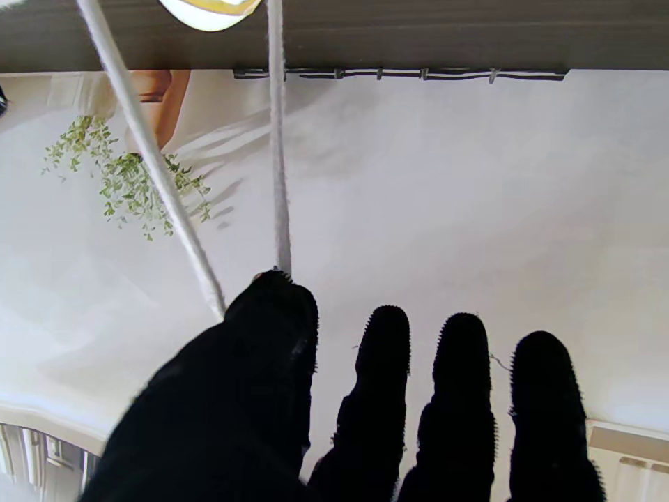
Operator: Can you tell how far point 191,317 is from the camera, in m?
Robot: 0.50 m
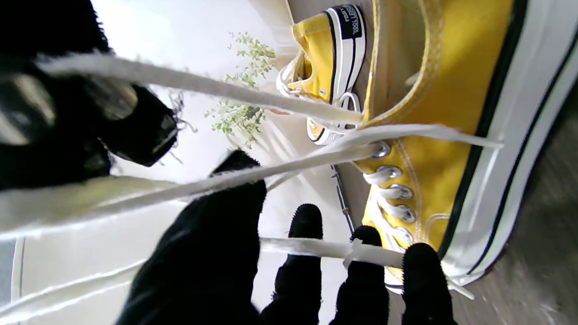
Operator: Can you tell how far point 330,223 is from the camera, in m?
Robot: 0.47 m
